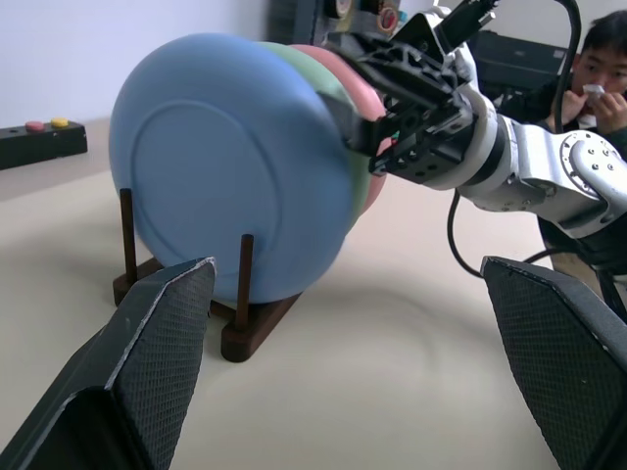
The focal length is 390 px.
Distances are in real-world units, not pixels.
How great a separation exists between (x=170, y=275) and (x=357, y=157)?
0.186 metres

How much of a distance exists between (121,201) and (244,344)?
0.414ft

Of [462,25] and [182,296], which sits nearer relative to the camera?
[182,296]

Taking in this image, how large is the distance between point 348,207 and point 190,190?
0.329 ft

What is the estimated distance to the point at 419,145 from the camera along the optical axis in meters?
0.228

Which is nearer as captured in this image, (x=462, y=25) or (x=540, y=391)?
(x=540, y=391)

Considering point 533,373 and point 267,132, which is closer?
point 533,373

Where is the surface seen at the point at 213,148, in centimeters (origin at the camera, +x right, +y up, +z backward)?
(-5.8, 5.3, -22.3)

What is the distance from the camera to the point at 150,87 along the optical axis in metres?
0.221

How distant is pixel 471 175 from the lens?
0.255 metres

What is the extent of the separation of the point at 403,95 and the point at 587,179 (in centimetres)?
16.1

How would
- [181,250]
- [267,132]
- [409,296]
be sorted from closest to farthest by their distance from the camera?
[267,132] → [181,250] → [409,296]

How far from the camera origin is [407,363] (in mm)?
301

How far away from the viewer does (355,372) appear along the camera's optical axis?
28.4 cm

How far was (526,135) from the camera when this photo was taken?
10.52 inches

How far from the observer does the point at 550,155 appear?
10.54 inches

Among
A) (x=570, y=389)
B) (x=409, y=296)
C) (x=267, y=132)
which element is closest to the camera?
(x=570, y=389)

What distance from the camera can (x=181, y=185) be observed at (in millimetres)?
242

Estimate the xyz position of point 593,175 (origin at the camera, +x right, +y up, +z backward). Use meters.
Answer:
(0.196, 0.044, -0.265)

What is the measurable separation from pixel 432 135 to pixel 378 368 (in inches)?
6.85

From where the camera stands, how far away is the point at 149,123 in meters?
0.230

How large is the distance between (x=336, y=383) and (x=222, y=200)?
0.150m

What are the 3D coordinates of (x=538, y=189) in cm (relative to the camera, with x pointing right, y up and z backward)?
(15.7, 3.5, -26.6)
